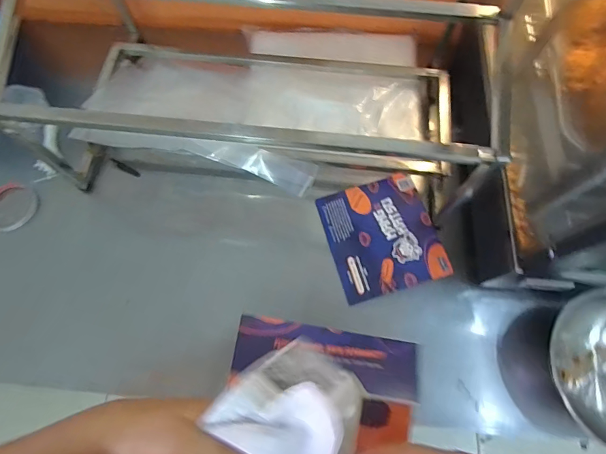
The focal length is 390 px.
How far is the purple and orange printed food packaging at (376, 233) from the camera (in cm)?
59.4
